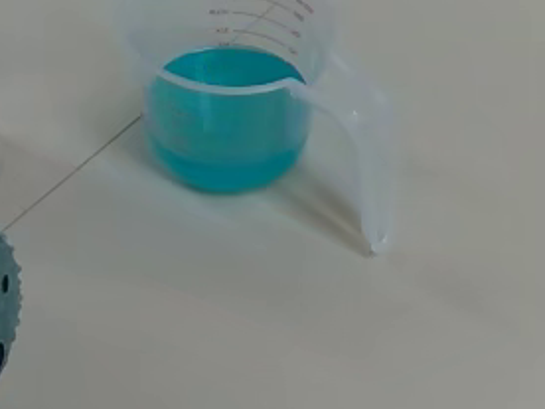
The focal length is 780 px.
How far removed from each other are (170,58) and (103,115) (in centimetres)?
5.0

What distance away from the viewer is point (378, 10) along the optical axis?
0.457 m

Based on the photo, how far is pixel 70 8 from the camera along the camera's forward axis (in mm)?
455

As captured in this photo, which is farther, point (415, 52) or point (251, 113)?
point (415, 52)

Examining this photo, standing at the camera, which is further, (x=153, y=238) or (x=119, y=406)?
(x=153, y=238)

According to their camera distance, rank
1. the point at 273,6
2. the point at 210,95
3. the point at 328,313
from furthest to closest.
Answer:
the point at 273,6
the point at 328,313
the point at 210,95

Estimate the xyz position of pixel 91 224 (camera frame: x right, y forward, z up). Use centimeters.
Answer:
(-8.1, 37.2, -0.9)

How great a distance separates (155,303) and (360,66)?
176mm

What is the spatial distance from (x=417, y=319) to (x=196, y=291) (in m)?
0.099

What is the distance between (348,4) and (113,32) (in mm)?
133

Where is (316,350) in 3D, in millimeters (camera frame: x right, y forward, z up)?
(19, 333, -63)

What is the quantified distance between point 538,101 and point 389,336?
170 mm

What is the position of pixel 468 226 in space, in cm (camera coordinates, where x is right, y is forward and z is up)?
(9.6, 36.8, -1.0)

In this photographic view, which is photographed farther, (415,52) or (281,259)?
(415,52)

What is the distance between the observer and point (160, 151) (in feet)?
1.229

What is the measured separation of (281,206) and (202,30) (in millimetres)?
93

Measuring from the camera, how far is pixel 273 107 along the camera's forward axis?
0.327 metres

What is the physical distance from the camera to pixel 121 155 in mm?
395

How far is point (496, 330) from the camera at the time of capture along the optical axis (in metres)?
0.337

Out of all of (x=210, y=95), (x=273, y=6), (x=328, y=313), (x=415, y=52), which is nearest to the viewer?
(x=210, y=95)

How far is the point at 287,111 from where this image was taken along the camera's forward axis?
0.335 metres

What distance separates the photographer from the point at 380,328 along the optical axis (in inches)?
13.34

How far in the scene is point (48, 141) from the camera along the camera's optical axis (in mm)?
400
